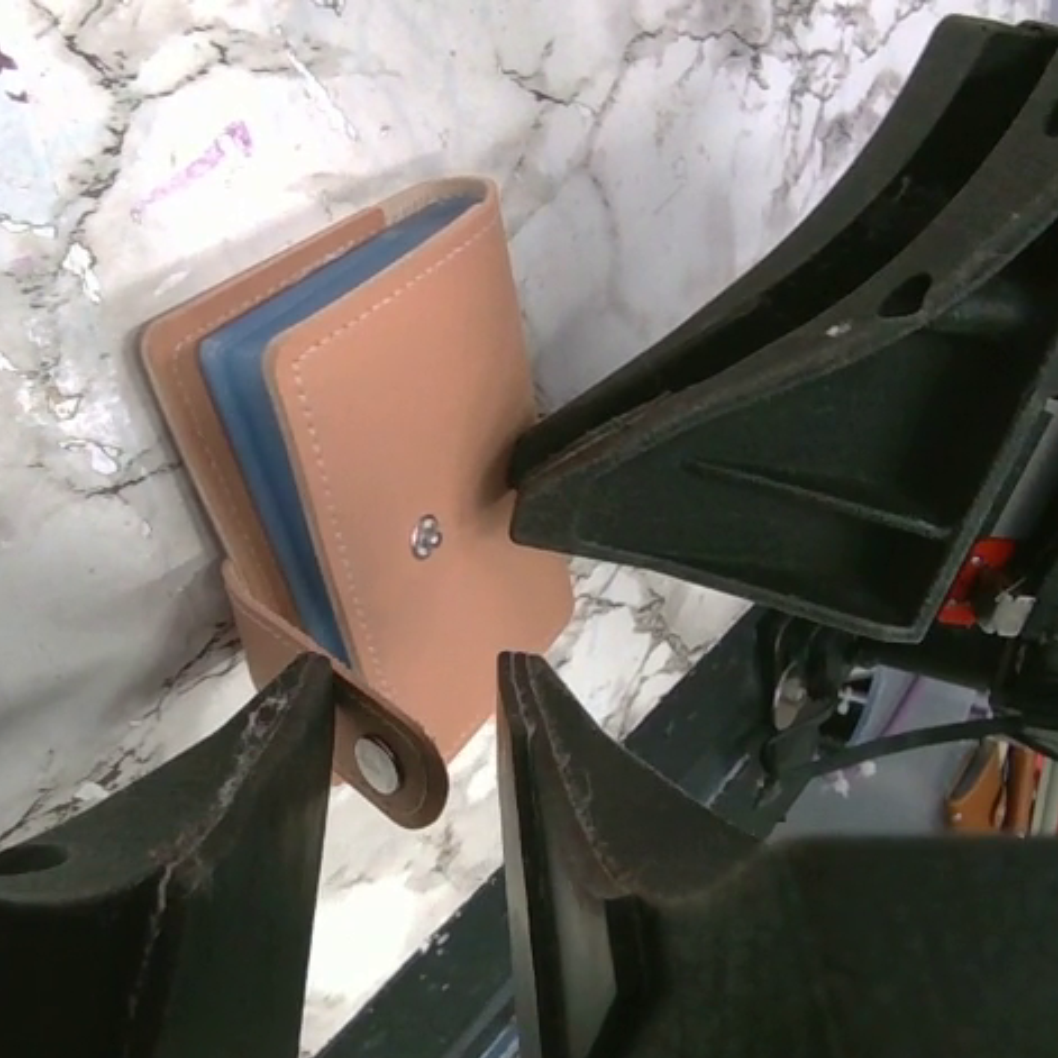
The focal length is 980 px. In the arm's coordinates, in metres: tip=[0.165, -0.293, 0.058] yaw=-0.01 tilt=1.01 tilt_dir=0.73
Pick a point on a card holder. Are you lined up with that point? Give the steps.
Card holder: pixel (335, 369)
Going straight down, the gripper lands at: (258, 619)
Error right in the image ~ 0.004 m
Error up in the image ~ 0.044 m
Image right, in the arm's axes = (cos(yaw), sin(yaw)) = (cos(-0.01), sin(-0.01)) = (1.000, -0.010)
Image up, in the arm's axes = (-sin(yaw), cos(yaw)) = (0.010, 1.000)
Move = error right * image right + error up * image up = 0.004 * (1.000, -0.010) + 0.044 * (0.010, 1.000) = (0.004, 0.044) m
Goal = tip + move = (0.165, -0.293) + (0.004, 0.044) = (0.169, -0.249) m
Length of the move = sqrt(0.004**2 + 0.044**2) = 0.044 m
Lined up (within 0.02 m)? 0.044 >= 0.02, so no
